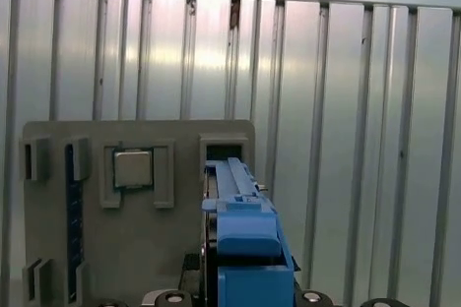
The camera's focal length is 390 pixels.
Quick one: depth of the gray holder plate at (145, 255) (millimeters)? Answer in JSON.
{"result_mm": 351}
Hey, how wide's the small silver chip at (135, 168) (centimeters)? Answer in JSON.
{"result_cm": 3.1}
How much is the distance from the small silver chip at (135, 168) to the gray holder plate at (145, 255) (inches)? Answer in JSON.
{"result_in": 3.2}
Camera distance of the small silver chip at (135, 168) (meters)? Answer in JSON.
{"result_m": 0.339}
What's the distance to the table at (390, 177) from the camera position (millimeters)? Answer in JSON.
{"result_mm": 356}
